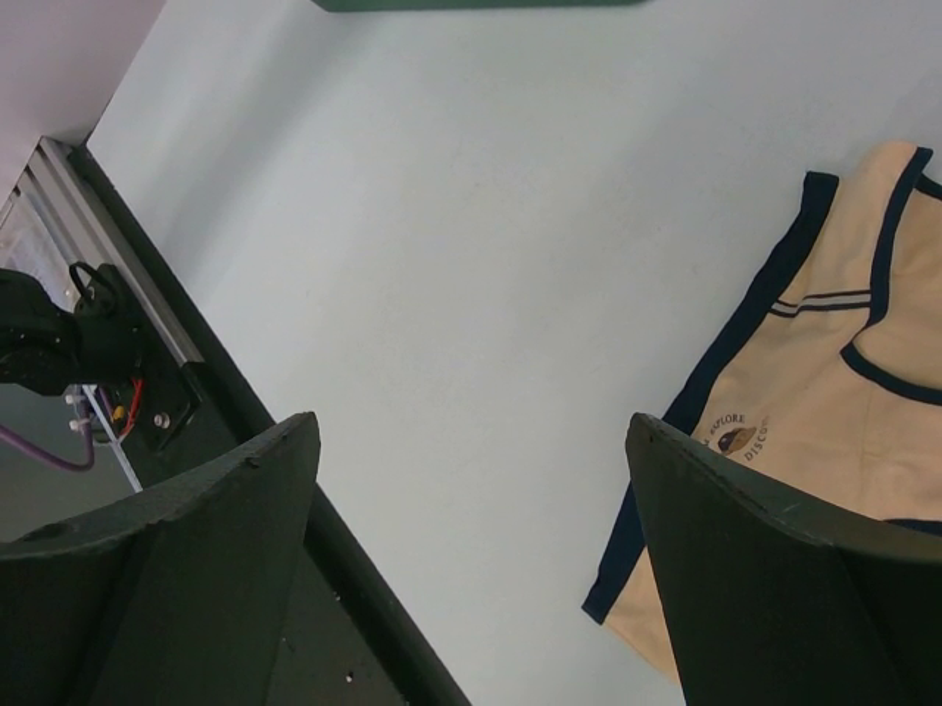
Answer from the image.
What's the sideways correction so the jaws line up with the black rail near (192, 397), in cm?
Just about 25.1 cm left.
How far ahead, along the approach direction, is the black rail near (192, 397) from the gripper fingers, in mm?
Still 209 mm.
